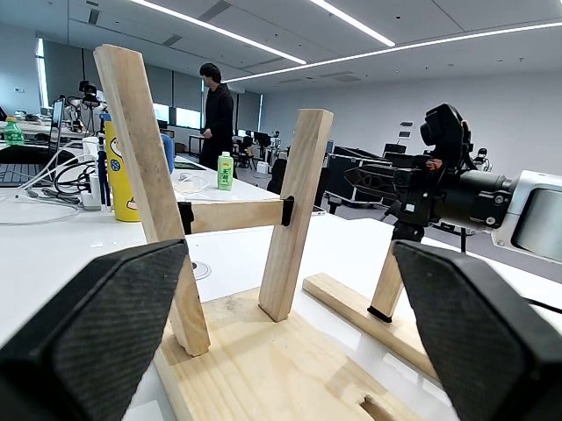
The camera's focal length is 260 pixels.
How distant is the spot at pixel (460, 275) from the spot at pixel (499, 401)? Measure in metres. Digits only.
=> 0.025
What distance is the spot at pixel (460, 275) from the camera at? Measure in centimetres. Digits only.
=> 6.3
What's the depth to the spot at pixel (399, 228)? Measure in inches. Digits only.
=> 10.7
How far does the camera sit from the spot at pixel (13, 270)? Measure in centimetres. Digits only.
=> 33.7
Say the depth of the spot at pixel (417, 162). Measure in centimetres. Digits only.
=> 25.4
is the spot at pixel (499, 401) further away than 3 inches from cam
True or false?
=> false
